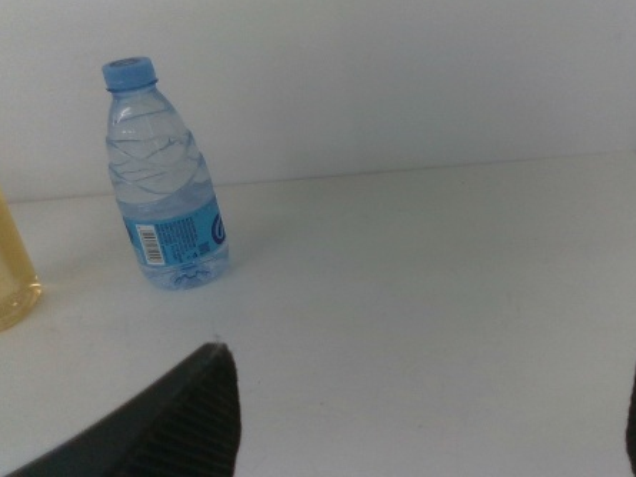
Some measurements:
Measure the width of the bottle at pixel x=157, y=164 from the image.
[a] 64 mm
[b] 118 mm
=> [a]
